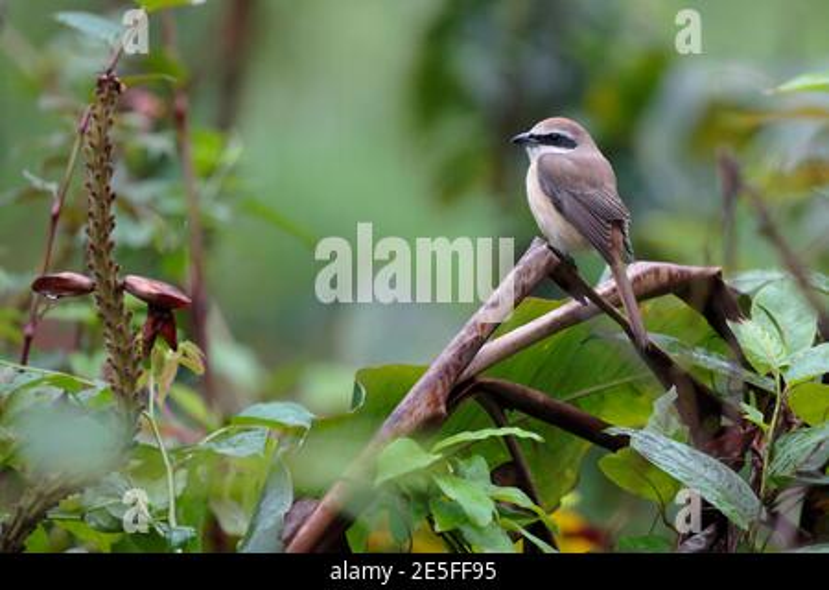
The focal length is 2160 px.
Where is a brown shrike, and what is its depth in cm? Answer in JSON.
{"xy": [579, 201], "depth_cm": 174.3}
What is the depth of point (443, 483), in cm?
133.8
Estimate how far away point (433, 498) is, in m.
1.367
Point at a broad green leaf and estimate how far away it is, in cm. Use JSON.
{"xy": [570, 382], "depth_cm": 156.1}
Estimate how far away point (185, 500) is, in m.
1.508
